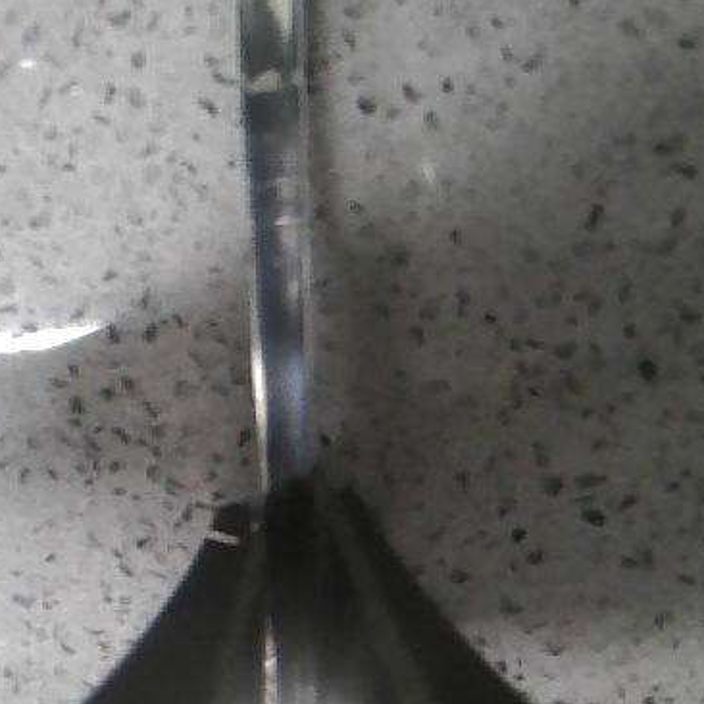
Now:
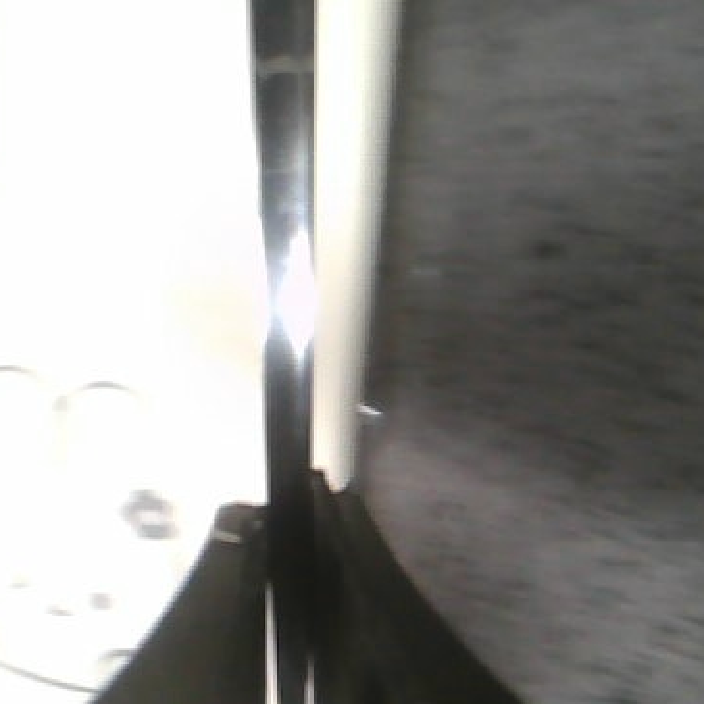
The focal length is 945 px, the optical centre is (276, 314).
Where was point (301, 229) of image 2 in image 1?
moved
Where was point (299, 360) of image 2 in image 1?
moved
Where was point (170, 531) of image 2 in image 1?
out of view
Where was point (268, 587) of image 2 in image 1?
on the gripper
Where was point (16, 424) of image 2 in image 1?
out of view
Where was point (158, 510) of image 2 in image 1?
out of view
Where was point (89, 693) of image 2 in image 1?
out of view
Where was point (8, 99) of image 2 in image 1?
out of view
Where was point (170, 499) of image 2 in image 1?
out of view
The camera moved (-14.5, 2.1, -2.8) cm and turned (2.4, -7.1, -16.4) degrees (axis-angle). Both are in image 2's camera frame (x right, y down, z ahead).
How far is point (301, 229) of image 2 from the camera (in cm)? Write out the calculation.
Same point in image 1: it moved, so can't triangulate
Estimated depth ~ 10.0 cm
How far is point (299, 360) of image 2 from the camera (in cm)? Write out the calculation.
Same point in image 1: it moved, so can't triangulate
Estimated depth ~ 10.4 cm
